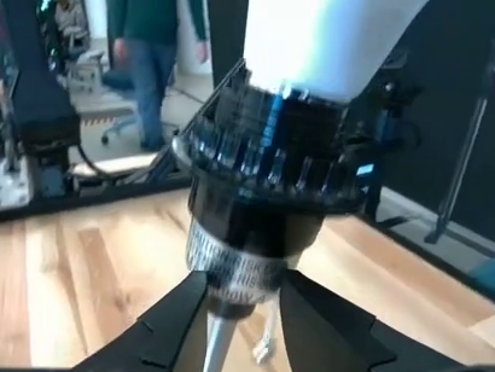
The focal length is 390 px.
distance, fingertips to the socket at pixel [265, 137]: 4.3 cm.
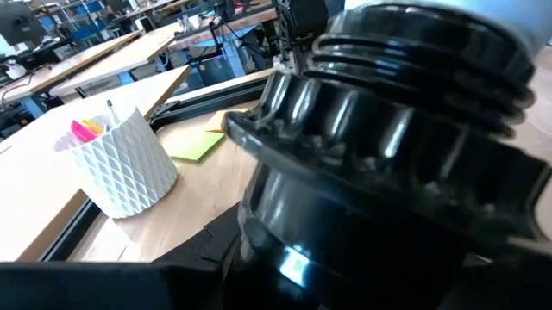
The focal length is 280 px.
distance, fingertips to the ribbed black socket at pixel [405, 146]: 5.8 cm.
